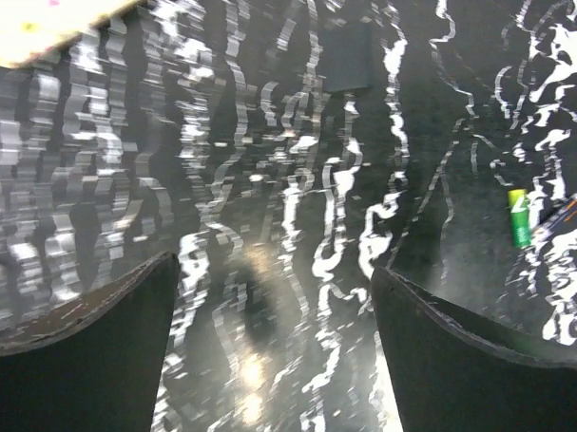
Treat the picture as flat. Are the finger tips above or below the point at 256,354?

Above.

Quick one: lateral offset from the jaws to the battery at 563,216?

0.21 m to the right.

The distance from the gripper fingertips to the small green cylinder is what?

Approximately 0.22 m.

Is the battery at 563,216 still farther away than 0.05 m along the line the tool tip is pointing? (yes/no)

Yes.

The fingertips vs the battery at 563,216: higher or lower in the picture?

Lower.

